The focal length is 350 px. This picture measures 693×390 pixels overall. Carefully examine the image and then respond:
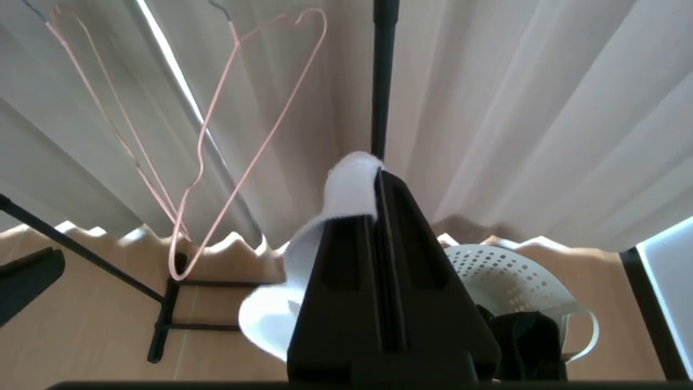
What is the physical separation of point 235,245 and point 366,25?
3.765 ft

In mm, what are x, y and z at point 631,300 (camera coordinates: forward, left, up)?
(1340, -1104, -407)

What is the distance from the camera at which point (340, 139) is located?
35.77 inches

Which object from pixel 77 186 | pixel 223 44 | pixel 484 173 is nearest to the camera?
pixel 223 44

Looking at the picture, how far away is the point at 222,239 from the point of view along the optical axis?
147.3 cm

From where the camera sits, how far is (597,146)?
2.774 ft

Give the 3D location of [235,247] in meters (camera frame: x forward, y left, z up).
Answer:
(1.492, 0.465, -0.223)

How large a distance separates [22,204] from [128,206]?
42.3 centimetres

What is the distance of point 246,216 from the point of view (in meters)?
1.231

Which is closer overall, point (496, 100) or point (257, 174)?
point (496, 100)

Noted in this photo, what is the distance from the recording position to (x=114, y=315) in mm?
1344

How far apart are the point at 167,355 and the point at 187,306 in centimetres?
18.3

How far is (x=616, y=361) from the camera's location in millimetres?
1228

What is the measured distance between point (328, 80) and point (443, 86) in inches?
9.58

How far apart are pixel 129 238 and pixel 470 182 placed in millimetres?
1416

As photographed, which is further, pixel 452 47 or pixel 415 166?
pixel 415 166

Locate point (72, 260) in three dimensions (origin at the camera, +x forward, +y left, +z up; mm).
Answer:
(1467, 1154, -277)

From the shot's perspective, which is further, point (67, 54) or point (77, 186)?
point (77, 186)

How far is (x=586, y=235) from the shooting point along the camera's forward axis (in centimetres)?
130.7

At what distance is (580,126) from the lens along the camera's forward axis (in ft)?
2.576

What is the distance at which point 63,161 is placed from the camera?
1060mm

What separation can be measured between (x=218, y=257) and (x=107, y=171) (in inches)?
22.02

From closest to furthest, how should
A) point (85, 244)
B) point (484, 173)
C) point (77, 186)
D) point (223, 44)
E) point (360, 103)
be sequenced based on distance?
point (223, 44)
point (360, 103)
point (484, 173)
point (77, 186)
point (85, 244)
